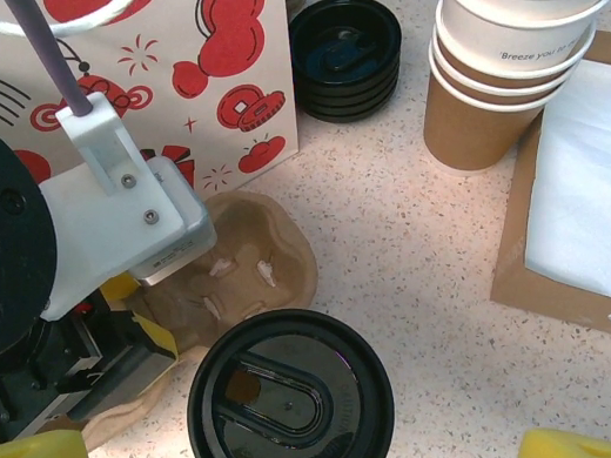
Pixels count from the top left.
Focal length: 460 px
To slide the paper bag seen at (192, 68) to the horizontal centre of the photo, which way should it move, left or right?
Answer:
Right
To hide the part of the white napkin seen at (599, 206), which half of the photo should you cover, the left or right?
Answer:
Right
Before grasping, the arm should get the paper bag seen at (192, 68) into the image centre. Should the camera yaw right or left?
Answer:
Left
